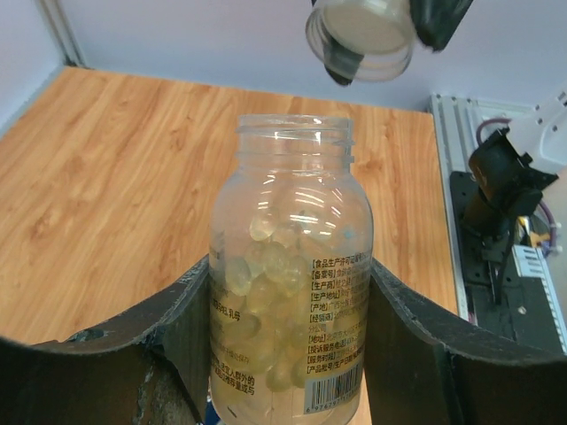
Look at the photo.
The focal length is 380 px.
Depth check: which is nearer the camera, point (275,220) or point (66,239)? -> point (275,220)
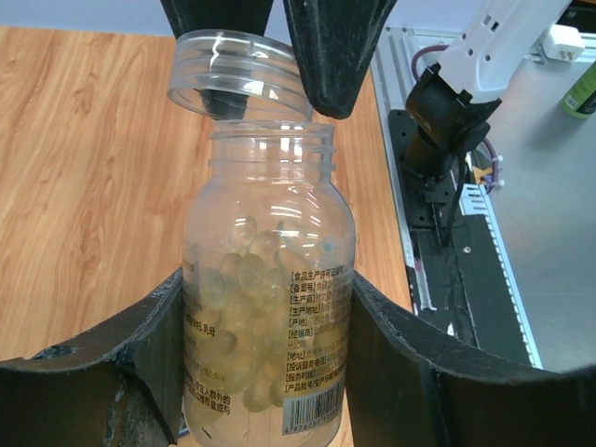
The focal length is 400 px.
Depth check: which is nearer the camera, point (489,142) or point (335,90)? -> point (335,90)
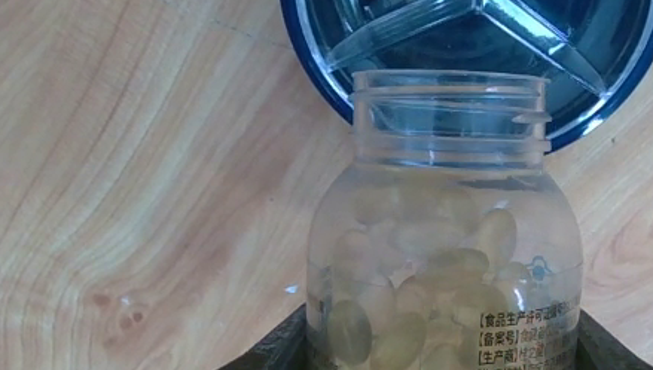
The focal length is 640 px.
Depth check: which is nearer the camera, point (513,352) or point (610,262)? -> point (513,352)
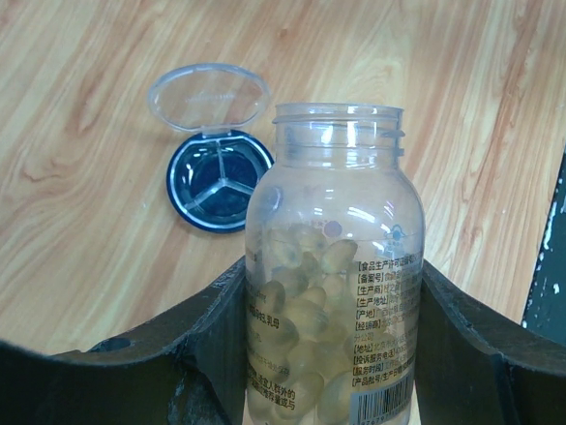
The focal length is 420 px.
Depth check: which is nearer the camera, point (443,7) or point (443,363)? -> point (443,363)
